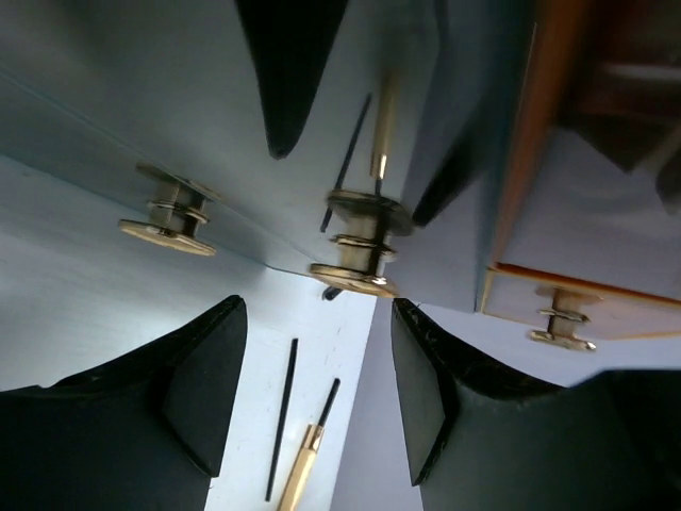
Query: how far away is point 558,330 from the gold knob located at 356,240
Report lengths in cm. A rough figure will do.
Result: Roughly 12 centimetres.
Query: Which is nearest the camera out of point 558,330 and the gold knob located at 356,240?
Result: The gold knob located at 356,240.
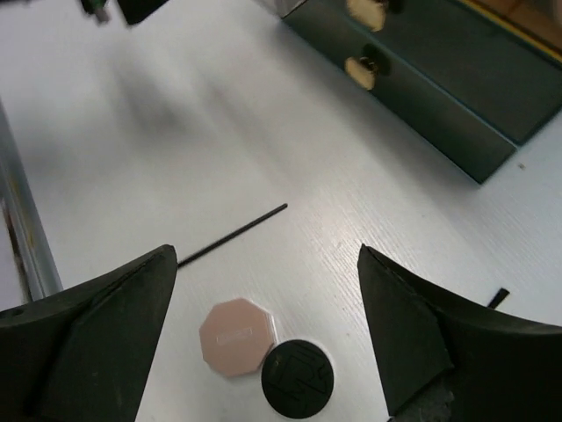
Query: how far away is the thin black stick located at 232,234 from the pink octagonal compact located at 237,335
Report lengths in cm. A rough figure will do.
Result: Roughly 11 centimetres.
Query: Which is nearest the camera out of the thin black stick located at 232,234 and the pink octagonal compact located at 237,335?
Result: The pink octagonal compact.
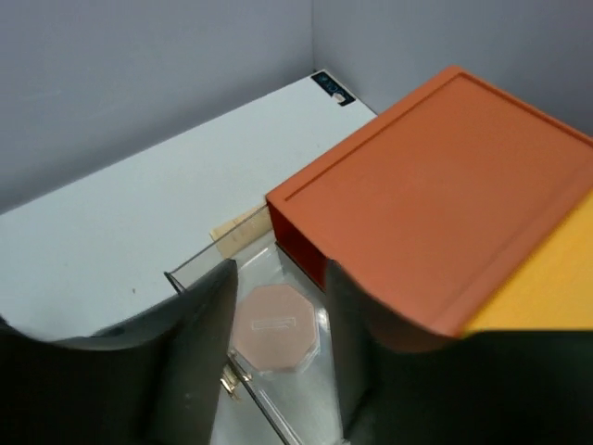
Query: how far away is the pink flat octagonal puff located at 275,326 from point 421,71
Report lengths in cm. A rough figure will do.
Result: Roughly 44 centimetres.
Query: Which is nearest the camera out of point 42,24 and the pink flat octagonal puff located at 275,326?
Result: The pink flat octagonal puff located at 275,326.
